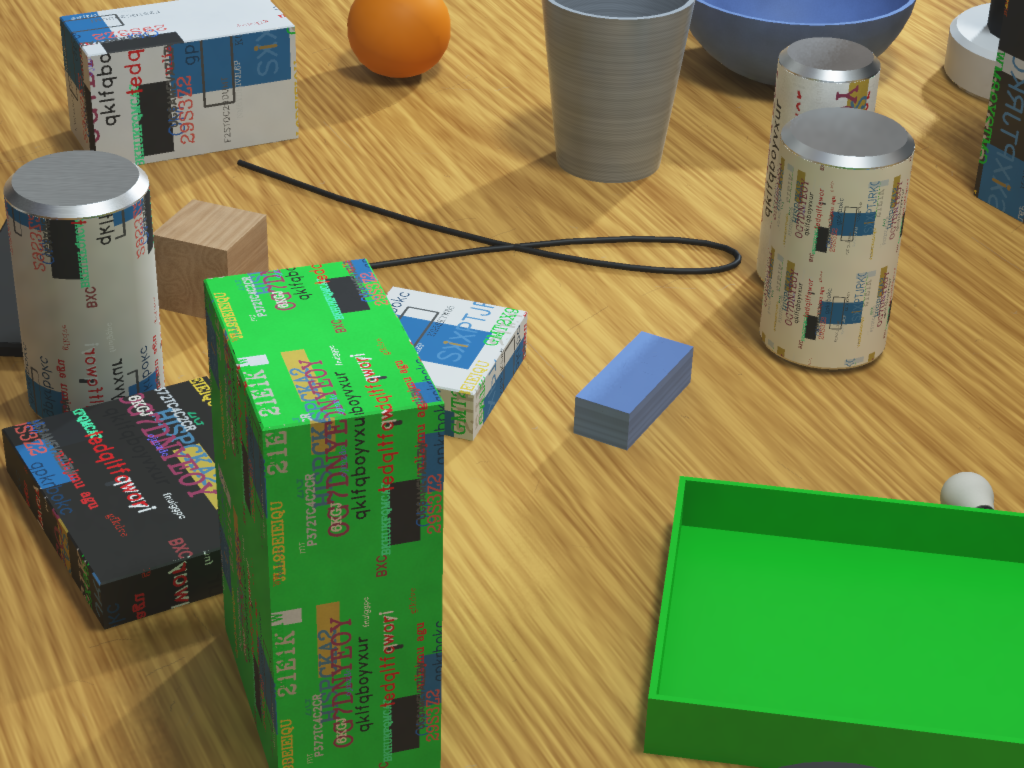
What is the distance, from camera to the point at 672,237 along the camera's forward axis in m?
1.137

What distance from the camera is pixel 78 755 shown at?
2.519 ft

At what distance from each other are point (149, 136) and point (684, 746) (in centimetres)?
58.9

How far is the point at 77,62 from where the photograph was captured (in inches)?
46.63

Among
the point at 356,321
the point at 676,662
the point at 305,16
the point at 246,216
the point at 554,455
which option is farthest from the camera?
the point at 305,16

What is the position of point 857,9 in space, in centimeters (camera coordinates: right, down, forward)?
(24.0, -26.0, 138.2)

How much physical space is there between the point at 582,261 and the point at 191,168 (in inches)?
10.17

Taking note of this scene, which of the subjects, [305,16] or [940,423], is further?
[305,16]

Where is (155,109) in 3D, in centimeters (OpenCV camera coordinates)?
(-21.4, -16.4, 119.1)

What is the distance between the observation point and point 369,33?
50.81 inches

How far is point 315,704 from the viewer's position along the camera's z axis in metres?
0.729

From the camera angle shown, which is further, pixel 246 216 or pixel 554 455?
pixel 246 216

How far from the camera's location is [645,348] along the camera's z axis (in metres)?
0.997

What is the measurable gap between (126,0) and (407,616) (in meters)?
0.832

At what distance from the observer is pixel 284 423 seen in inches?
26.08

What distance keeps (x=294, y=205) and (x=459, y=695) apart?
17.42 inches

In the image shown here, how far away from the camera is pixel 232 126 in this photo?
3.997 ft
